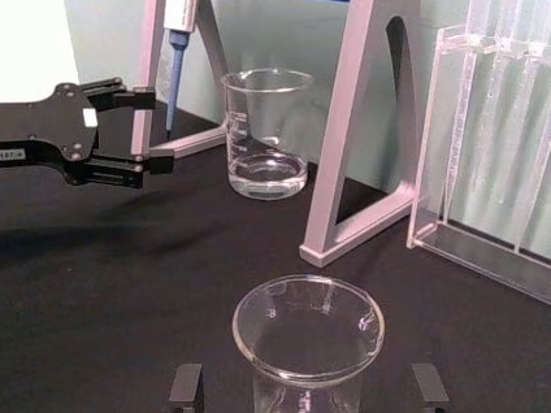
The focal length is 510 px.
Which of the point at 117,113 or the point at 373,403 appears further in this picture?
the point at 117,113

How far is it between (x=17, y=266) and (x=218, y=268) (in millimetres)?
169

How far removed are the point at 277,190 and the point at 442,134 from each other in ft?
0.602

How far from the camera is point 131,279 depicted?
412 millimetres

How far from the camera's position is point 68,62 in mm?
1068

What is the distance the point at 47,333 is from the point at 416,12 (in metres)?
0.366

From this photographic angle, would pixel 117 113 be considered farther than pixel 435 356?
Yes

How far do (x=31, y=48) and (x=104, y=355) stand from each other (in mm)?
870

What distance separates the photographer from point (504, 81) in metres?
0.415

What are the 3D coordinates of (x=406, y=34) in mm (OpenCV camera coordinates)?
(103, -136, 405)

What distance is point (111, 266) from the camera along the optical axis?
16.80 inches

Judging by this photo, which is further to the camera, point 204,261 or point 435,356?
point 204,261

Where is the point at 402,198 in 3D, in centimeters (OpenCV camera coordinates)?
(12.6, -0.8, 50.6)

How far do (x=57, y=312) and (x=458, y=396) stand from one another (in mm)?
283

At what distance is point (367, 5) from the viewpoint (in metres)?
0.366

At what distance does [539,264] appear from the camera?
1.366 ft

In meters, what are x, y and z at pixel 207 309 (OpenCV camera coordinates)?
(-0.050, 0.077, 0.379)

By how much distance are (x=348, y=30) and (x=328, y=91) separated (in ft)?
0.651

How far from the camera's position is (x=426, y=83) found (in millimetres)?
462

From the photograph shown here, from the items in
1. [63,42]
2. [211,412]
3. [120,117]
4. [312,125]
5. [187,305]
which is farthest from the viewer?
[63,42]

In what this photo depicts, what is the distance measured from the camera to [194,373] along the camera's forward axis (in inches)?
6.13

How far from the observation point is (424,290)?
0.399 meters

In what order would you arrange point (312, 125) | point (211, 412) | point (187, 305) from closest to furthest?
1. point (211, 412)
2. point (187, 305)
3. point (312, 125)
